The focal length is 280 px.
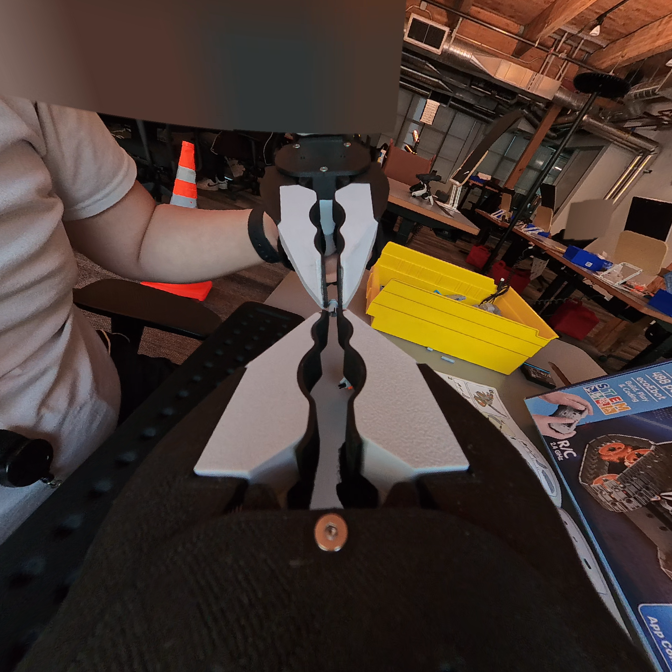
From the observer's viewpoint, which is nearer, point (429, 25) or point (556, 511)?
point (556, 511)

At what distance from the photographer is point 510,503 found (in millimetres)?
58

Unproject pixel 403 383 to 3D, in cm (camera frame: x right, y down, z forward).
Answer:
(2.1, 1.5, 8.8)

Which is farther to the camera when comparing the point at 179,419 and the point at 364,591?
the point at 179,419

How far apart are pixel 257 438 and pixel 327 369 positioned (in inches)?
11.80

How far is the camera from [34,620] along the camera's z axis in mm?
133

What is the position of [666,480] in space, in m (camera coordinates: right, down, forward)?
(0.291, 0.127, 0.248)

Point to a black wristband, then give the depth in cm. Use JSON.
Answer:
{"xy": [260, 236], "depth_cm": 30.6}

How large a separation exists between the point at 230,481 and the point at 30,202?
0.886 ft

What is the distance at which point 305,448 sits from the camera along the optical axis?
0.234 feet

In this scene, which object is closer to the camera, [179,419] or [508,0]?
[179,419]

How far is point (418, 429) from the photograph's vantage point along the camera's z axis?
2.89 inches

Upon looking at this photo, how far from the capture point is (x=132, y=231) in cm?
33.2

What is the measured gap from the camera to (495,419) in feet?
1.26

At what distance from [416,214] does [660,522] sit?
1.62m

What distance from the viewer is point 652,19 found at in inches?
151.09

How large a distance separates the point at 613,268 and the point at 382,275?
2.42m

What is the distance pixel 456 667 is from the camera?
37mm
